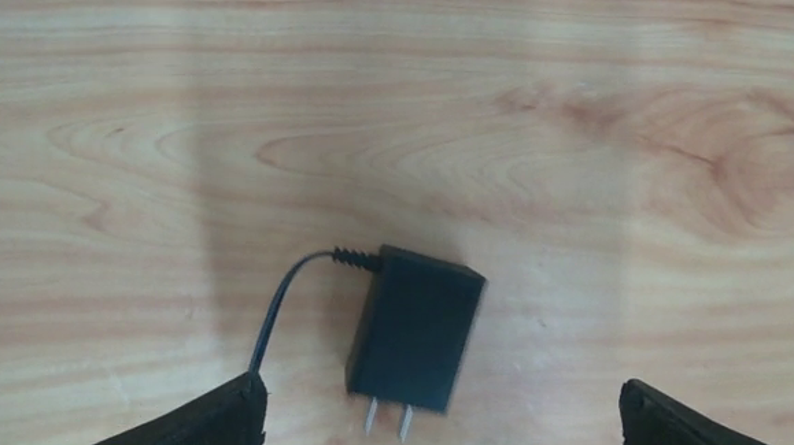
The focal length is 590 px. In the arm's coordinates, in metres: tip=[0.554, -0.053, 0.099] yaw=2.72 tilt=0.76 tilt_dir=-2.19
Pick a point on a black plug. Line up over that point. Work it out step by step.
Black plug: at (421, 304)
Where the gripper would land: (414, 341)
Gap right in the picture ≈ 0.002 m
Gap up in the picture ≈ 0.013 m
Picture right, in the arm's axes = (cos(yaw), sin(yaw)) = (cos(2.72), sin(2.72)) = (-0.912, 0.409)
Picture up, in the arm's axes = (-sin(yaw), cos(yaw)) = (-0.409, -0.912)
Move = gap right * picture right + gap up * picture up = 0.002 * (-0.912, 0.409) + 0.013 * (-0.409, -0.912) = (-0.007, -0.011) m
Target = tip + move = (0.554, -0.053) + (-0.007, -0.011) = (0.547, -0.064) m
Length of the move = sqrt((-0.007)^2 + (-0.011)^2) = 0.013 m
Already lined up (within 0.02 m)? 0.013 < 0.02, so yes
